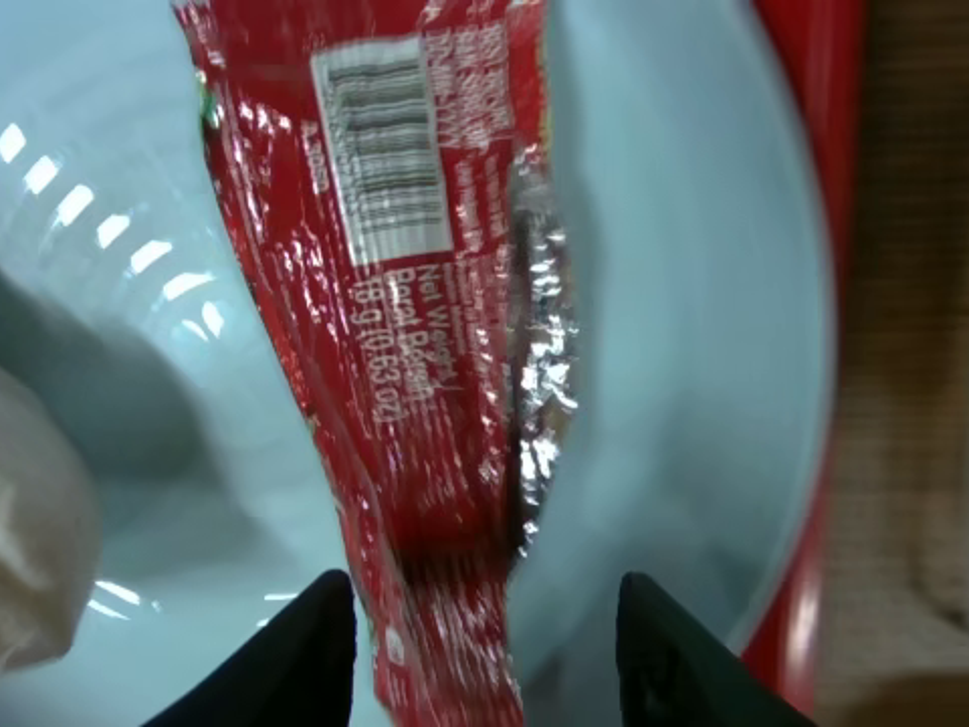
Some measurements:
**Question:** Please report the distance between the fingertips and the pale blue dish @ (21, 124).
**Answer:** It measures 0.109 metres.

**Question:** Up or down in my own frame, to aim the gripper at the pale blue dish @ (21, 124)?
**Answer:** You'd move up.

